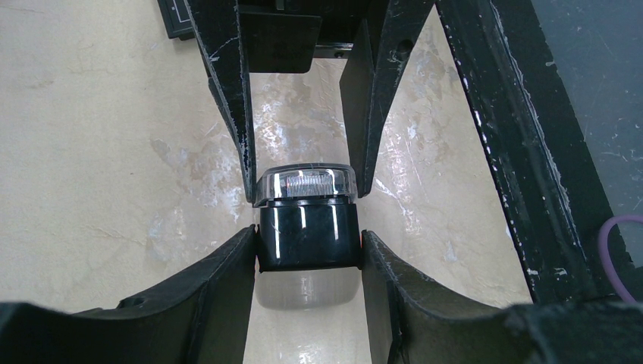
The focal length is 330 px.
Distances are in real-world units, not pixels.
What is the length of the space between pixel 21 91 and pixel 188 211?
0.212 meters

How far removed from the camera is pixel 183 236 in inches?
12.15

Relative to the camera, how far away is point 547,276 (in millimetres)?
324

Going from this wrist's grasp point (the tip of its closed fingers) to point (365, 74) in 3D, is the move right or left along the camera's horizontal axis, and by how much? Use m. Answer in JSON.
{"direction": "right", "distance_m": 0.027}

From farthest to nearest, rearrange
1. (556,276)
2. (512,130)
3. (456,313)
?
1. (512,130)
2. (556,276)
3. (456,313)

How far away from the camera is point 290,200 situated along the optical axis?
12.4 centimetres

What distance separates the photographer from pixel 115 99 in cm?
33.1

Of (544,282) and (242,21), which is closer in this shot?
(242,21)

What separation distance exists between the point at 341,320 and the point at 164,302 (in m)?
0.257

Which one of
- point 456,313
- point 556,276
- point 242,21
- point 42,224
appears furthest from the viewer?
point 556,276

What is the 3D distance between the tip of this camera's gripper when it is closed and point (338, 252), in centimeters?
2.9

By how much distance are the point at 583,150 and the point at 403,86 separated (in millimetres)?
207

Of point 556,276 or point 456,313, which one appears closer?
point 456,313

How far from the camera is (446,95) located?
1.183ft

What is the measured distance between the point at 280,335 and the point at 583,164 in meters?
0.360

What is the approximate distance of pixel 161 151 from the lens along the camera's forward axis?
0.324 metres

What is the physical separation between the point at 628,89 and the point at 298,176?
0.446m

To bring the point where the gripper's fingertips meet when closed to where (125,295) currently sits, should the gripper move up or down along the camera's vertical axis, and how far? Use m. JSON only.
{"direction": "down", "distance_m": 0.076}

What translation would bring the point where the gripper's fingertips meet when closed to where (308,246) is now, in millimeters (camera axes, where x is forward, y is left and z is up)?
(-26, -1, 1)

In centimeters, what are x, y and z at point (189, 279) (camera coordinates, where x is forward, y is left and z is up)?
(9.0, 3.8, -2.6)

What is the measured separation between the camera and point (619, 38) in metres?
0.383

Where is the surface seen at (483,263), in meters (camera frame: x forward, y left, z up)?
(0.325, -0.157, -0.079)

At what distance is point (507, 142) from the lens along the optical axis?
0.351m

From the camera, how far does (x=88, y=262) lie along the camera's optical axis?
0.297 meters

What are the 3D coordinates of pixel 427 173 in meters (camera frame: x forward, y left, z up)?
(0.340, -0.105, 0.012)

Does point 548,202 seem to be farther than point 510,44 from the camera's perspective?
No

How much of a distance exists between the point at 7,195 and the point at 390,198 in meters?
0.367
